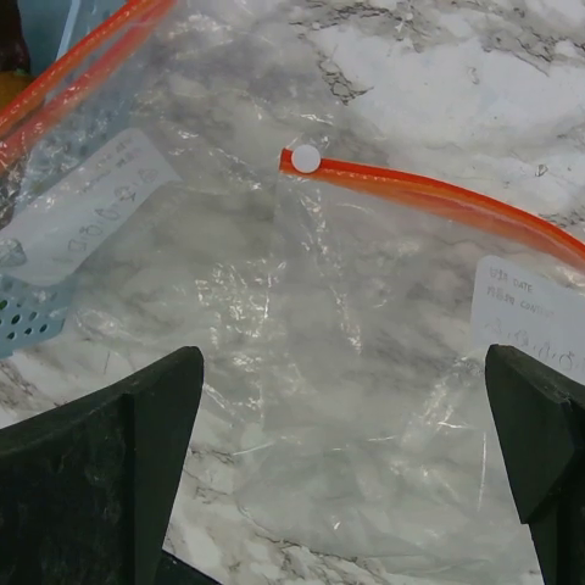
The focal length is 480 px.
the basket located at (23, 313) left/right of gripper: left
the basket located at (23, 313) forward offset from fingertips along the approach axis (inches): 5.4
